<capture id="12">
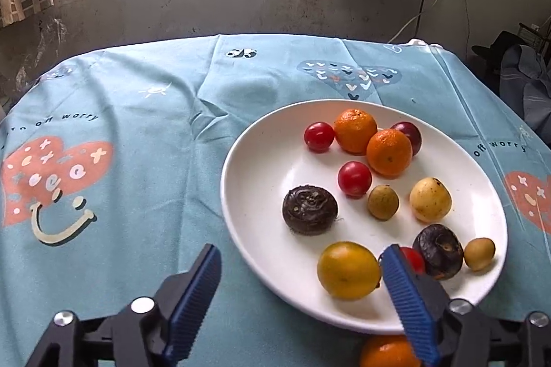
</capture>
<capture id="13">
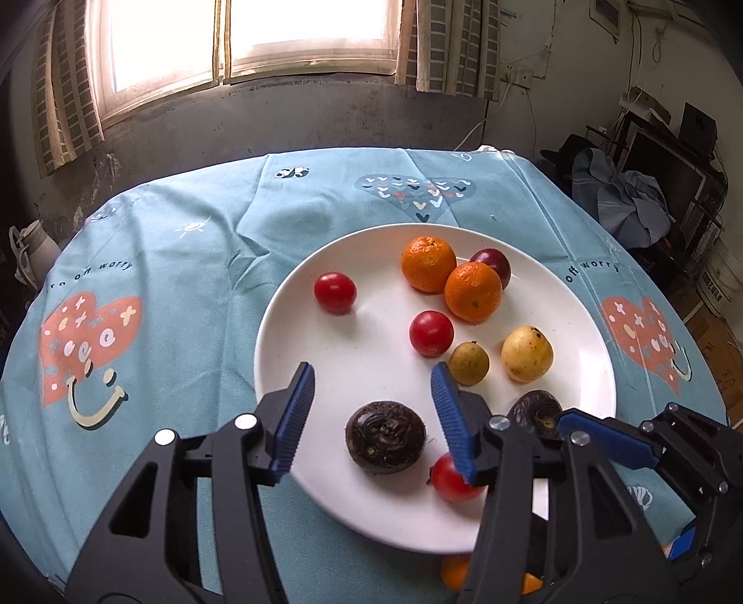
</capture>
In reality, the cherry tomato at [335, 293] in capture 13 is 1.2 inches wide.
